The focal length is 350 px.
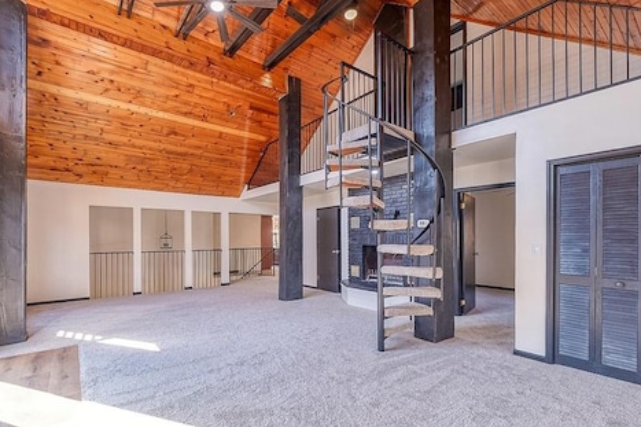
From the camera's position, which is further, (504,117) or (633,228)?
(504,117)

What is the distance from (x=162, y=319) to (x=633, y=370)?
5.31 m

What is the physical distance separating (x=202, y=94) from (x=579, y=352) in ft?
21.0

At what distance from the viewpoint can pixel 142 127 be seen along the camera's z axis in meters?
6.27

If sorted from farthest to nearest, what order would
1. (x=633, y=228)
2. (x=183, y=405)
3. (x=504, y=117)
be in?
(x=504, y=117) → (x=633, y=228) → (x=183, y=405)

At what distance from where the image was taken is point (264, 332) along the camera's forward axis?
4.31 metres

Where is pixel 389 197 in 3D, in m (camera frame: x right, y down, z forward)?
(1.26, -0.28, 6.83)

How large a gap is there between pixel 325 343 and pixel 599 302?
2584 mm

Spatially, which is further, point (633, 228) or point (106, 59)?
point (106, 59)

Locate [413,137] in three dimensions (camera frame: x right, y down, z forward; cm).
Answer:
(110, -89, 443)

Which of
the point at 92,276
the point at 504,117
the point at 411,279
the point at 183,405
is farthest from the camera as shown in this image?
the point at 92,276

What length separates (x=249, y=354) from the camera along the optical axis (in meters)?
3.48

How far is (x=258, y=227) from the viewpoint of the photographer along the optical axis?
1217 centimetres

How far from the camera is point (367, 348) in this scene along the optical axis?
12.4 ft

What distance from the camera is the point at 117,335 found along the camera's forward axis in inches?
162

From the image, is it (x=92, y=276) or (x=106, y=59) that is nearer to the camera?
(x=106, y=59)

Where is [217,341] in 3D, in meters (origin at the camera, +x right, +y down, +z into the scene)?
(-1.21, 1.49, 3.94)

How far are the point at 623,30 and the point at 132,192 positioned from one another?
8278 mm

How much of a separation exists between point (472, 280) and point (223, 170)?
224 inches

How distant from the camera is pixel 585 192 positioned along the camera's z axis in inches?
135

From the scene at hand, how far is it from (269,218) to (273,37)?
277 inches

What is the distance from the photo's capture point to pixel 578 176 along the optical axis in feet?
11.4

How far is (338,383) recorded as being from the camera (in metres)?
2.82
